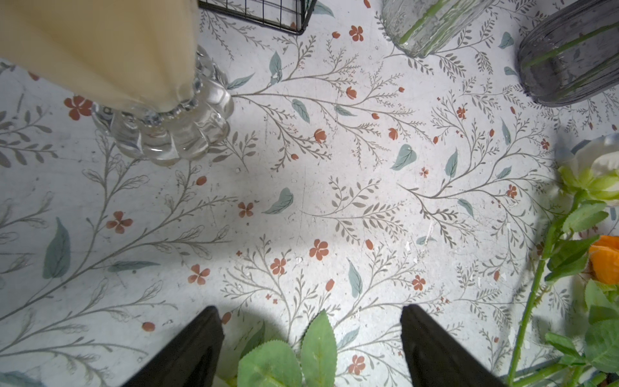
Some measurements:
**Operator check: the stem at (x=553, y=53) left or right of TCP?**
right

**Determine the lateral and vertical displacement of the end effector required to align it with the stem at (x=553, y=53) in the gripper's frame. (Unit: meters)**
0.276 meters right / 0.110 meters up

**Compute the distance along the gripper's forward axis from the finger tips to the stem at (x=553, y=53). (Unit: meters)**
0.222 meters

